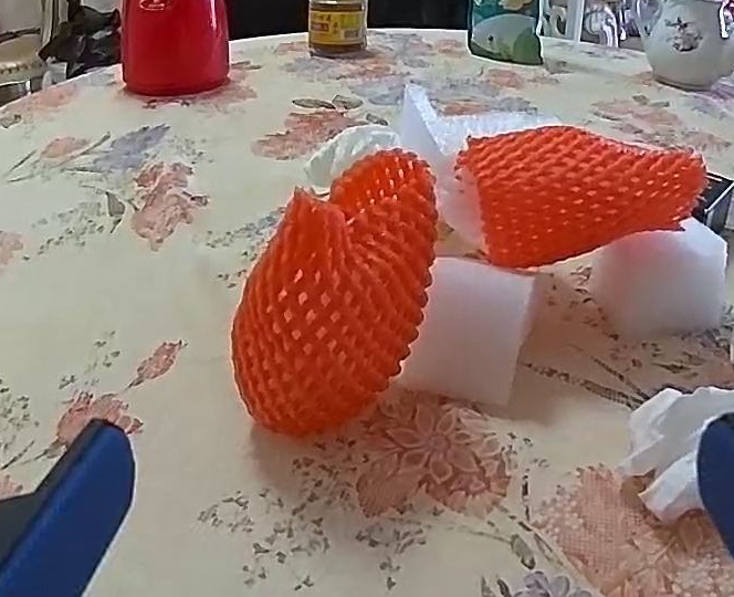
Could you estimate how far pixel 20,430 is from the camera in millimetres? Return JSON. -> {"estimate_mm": 287}
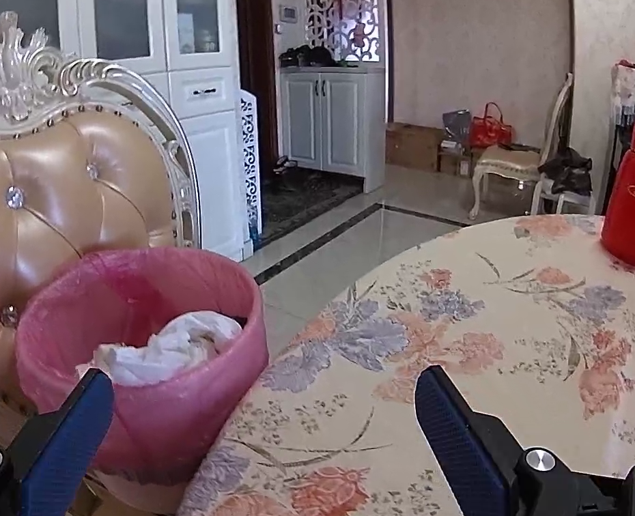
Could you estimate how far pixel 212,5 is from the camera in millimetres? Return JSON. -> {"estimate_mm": 1584}
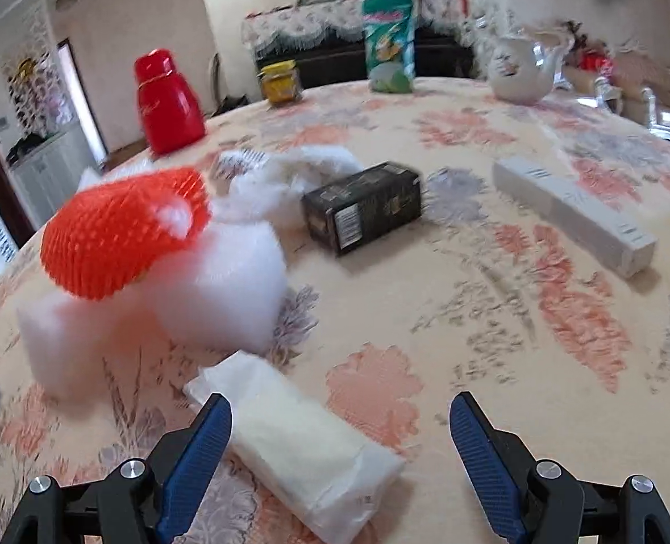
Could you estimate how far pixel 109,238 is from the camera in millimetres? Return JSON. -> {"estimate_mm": 151}
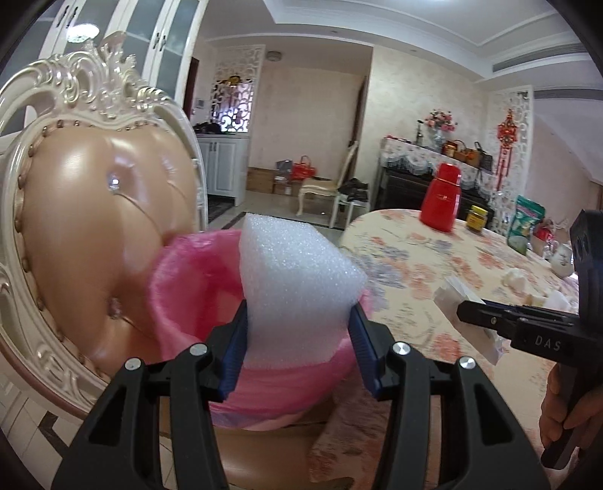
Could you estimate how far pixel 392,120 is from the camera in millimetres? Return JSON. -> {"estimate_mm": 2383}
